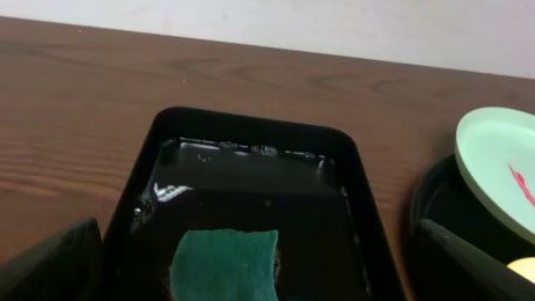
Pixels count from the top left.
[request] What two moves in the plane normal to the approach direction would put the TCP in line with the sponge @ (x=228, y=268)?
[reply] Left 0.7 in / down 5.5 in.
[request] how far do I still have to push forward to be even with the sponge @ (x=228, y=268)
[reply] 4.4 in.
